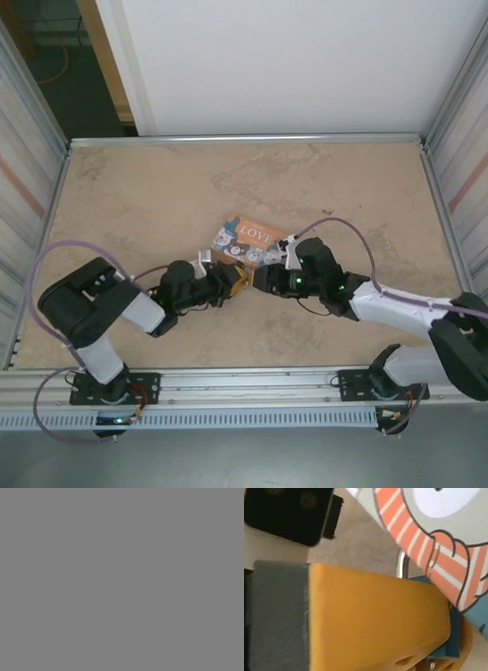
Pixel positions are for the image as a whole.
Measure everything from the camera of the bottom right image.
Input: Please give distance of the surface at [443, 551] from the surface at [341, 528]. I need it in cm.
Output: 22.5 centimeters
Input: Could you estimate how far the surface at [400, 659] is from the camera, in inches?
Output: 3.7 inches
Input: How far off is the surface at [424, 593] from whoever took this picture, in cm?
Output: 9.8 centimeters
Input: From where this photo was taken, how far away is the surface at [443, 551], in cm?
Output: 6.5 centimeters
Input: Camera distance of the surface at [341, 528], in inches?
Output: 11.2 inches
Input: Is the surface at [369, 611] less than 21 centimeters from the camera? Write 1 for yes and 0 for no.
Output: 1
